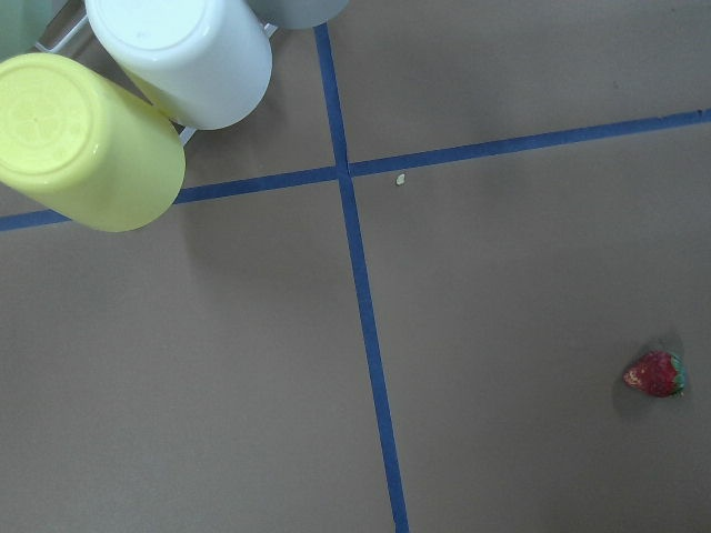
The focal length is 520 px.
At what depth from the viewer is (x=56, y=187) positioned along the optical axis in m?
0.21

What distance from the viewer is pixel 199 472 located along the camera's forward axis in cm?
35.9

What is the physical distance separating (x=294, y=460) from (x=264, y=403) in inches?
1.77

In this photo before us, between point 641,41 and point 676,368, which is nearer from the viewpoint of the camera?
point 676,368

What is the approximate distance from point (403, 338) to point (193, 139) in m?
0.20

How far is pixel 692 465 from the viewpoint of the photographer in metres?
0.37

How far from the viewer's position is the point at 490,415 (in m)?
0.37

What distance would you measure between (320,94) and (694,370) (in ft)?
1.10

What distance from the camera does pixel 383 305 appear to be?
36.6 centimetres

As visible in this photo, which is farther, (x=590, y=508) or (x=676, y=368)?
(x=590, y=508)

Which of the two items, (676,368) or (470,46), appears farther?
(470,46)

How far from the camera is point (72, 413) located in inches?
14.03

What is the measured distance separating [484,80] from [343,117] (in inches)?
4.13

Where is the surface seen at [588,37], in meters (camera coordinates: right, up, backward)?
(0.168, 0.169, -0.374)

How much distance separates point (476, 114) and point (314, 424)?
0.25 meters

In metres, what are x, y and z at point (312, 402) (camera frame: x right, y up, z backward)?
(-0.030, -0.094, -0.363)

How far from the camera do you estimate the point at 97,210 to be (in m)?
0.24

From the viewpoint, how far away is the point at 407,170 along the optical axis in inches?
14.48

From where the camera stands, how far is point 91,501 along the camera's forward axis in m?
0.36

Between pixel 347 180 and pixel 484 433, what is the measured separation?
20.5cm

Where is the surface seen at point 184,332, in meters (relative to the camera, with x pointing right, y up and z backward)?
(-0.119, -0.044, -0.360)
